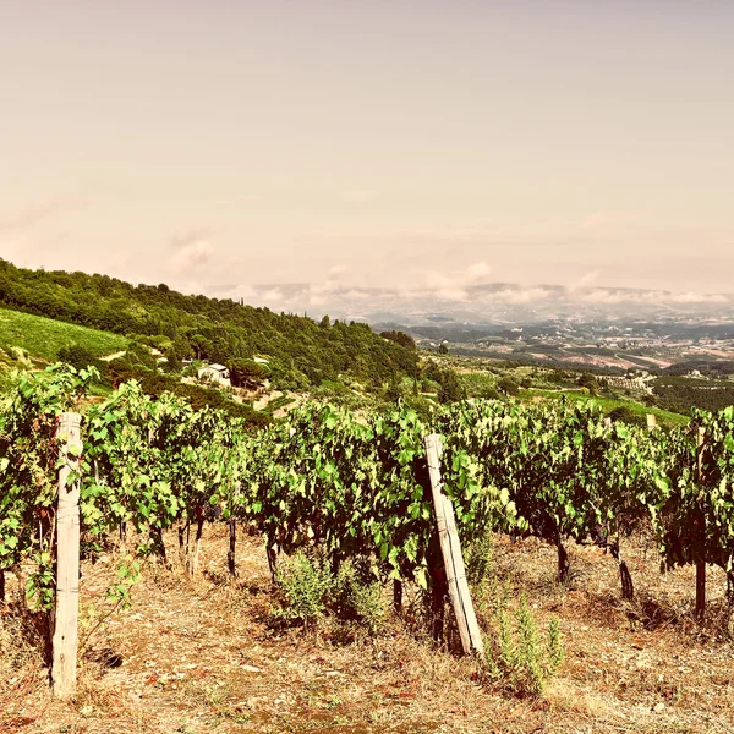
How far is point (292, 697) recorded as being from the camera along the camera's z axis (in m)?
7.28

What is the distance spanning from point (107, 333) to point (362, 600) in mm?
80062

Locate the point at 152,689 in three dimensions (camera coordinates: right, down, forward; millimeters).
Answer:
(-3060, 4594, 7473)

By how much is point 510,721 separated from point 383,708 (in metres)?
1.61

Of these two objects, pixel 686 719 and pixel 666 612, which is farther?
pixel 666 612

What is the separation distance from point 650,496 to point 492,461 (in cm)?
359

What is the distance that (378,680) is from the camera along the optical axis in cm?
761

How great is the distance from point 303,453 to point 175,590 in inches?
181

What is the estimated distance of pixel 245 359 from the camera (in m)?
79.0

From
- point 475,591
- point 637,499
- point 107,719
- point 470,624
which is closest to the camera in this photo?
point 107,719

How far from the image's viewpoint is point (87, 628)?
29.1 ft

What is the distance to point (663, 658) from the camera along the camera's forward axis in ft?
28.4

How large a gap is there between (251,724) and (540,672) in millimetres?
3810

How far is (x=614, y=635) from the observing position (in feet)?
31.7

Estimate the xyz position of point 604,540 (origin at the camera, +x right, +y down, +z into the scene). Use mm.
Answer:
(5460, 3972, 12031)

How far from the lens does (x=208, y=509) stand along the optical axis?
16.5 metres

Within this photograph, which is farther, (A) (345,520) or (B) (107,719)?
(A) (345,520)

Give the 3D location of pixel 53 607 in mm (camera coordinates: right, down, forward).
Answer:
(-4271, 3272, 7137)

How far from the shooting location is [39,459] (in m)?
7.22

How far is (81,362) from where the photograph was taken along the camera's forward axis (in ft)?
185

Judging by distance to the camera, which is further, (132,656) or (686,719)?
(132,656)

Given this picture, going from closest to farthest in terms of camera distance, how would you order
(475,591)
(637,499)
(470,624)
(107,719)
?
(107,719) → (470,624) → (475,591) → (637,499)

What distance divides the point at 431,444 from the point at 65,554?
17.2 ft
